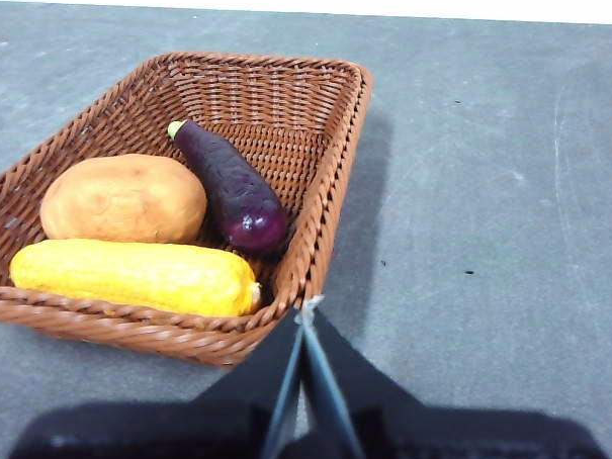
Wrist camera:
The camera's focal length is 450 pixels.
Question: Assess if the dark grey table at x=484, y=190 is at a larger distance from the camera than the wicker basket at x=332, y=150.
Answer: Yes

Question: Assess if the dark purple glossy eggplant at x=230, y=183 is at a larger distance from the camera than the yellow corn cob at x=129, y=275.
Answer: Yes

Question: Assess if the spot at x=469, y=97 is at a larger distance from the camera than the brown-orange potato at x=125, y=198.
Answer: Yes

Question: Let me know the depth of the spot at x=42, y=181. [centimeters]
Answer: Maybe 28 centimeters.

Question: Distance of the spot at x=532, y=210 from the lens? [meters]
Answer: 0.33 meters.

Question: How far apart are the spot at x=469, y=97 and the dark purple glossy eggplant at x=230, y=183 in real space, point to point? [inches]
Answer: Straight line: 12 inches.

